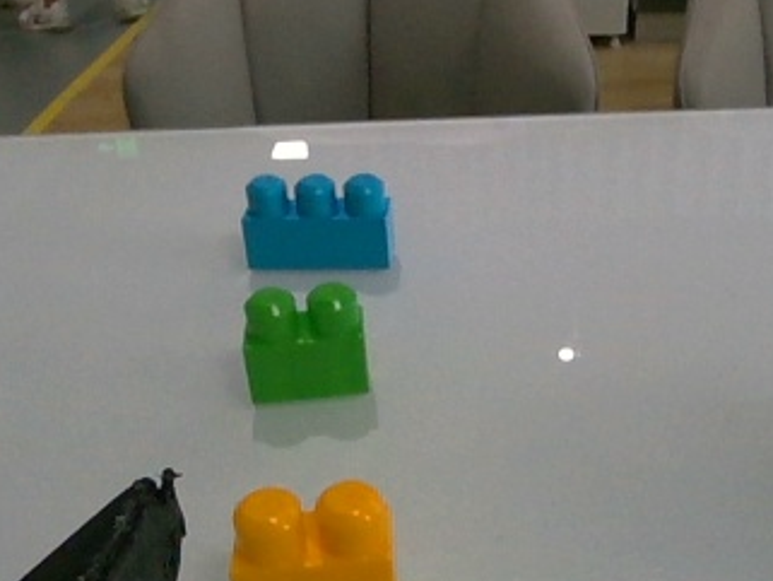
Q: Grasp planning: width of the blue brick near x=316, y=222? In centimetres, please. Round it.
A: approx. 6 cm
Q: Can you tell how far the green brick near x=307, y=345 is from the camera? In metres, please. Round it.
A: approx. 0.50 m
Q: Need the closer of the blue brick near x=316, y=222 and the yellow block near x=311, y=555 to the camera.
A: the yellow block
